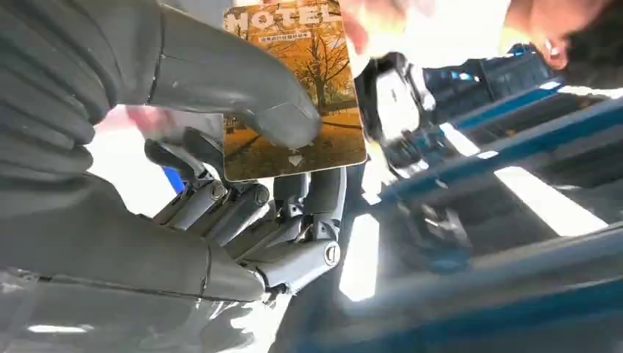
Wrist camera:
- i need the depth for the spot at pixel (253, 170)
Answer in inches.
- approximately 4.8 inches
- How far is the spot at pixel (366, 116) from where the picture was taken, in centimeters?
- approximately 230.3 centimeters
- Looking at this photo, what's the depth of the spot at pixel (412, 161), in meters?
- approximately 2.451 meters
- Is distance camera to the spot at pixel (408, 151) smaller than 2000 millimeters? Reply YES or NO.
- NO
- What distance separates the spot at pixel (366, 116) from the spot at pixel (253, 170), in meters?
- approximately 2.264 meters
